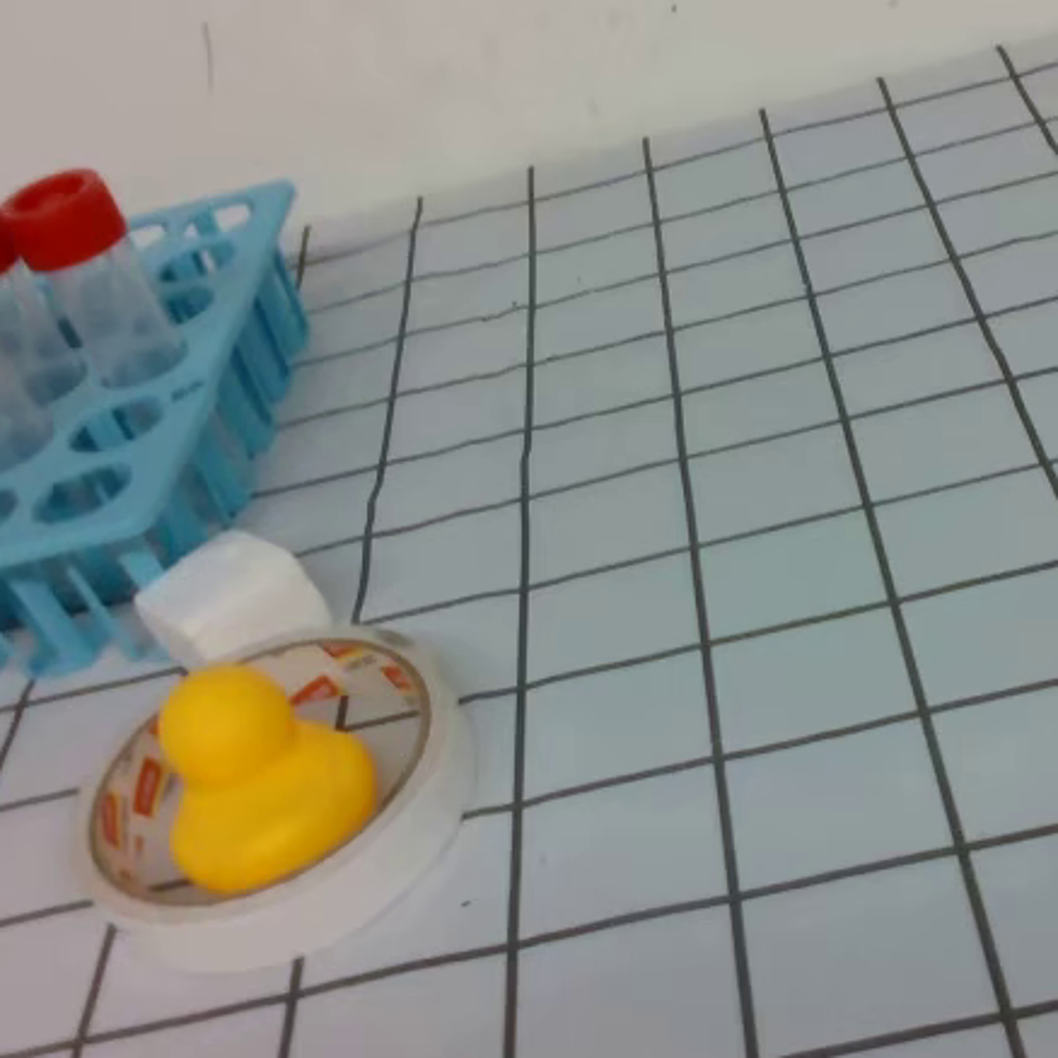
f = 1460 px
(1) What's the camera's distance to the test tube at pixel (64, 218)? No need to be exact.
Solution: Depth: 17 inches.
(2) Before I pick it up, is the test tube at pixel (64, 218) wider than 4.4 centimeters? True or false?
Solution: False
